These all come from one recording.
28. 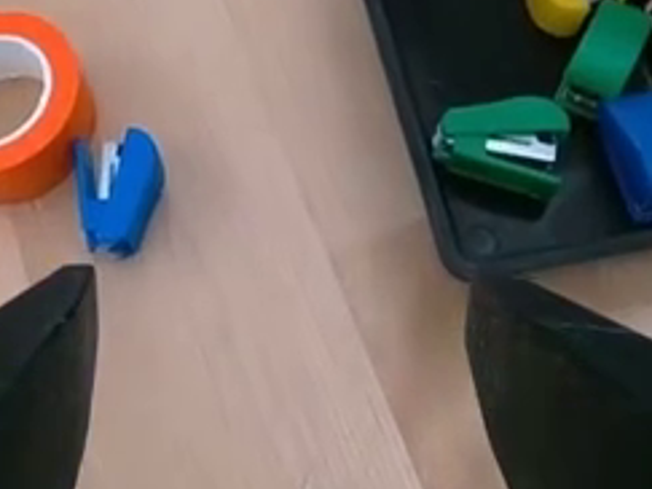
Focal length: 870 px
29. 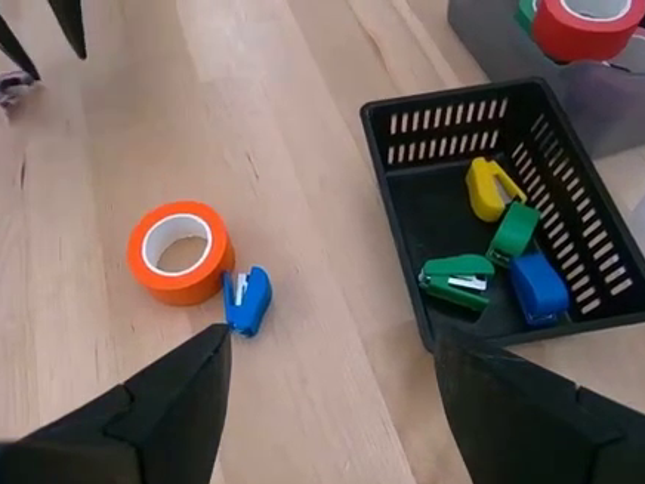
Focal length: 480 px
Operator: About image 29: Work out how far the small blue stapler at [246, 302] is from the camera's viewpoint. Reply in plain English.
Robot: As far as I can tell, the small blue stapler at [246, 302] is 0.272m from the camera.
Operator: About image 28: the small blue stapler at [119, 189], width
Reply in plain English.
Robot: The breadth of the small blue stapler at [119, 189] is about 0.027m.
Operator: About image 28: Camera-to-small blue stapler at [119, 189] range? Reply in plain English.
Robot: The distance between the lens and the small blue stapler at [119, 189] is 0.271m.
